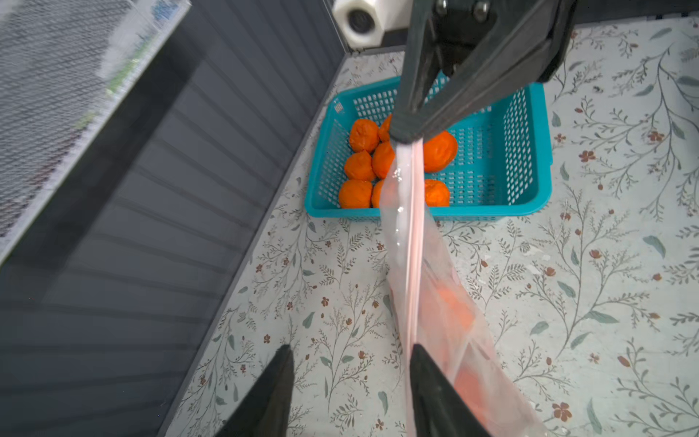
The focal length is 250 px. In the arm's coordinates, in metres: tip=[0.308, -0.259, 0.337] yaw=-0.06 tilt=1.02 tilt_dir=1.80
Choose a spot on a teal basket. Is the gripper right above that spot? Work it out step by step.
Teal basket: at (496, 178)
Going straight down, the gripper lands at: (444, 356)
Error right in the image: about 0.127 m
Error up in the image: about 0.247 m
Image right, in the arm's axes = (cos(yaw), sin(yaw)) = (cos(-0.06), sin(-0.06)) = (0.998, -0.060)
Image up, in the arm's axes = (-sin(yaw), cos(yaw)) = (0.060, 0.998)
Move = error right * image right + error up * image up = 0.127 * (0.998, -0.060) + 0.247 * (0.060, 0.998) = (0.142, 0.239) m
New position = tip + move = (0.308, -0.259) + (0.142, 0.239) = (0.450, -0.020) m
Distance to move = sqrt(0.142^2 + 0.239^2) = 0.278 m
Lined up (within 0.02 m)? 0.278 >= 0.02, so no
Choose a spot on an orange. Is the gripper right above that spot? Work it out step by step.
Orange: at (358, 166)
Going straight down, the gripper lands at: (444, 356)
Error right in the image: about -0.099 m
Error up in the image: about 0.308 m
Image right, in the arm's axes = (cos(yaw), sin(yaw)) = (cos(-0.06), sin(-0.06)) = (0.998, -0.060)
Image up, in the arm's axes = (-sin(yaw), cos(yaw)) = (0.060, 0.998)
Move = error right * image right + error up * image up = -0.099 * (0.998, -0.060) + 0.308 * (0.060, 0.998) = (-0.080, 0.313) m
New position = tip + move = (0.308, -0.259) + (-0.080, 0.313) = (0.228, 0.054) m
Distance to move = sqrt((-0.080)^2 + 0.313^2) = 0.323 m
Lined up (within 0.02 m)? 0.323 >= 0.02, so no
